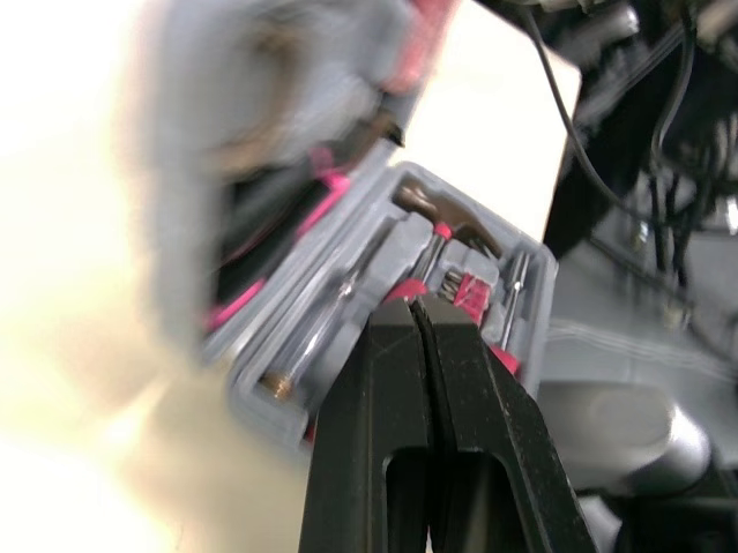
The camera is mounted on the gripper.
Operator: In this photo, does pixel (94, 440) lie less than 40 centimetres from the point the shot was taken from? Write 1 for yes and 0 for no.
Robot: 1
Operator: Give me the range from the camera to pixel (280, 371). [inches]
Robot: 7.0 inches
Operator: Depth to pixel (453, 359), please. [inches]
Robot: 2.7 inches
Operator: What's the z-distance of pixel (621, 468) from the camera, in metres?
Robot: 0.356 metres
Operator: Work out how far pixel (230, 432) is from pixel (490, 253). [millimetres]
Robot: 185 millimetres
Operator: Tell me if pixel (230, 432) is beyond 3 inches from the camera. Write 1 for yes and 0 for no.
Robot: 1
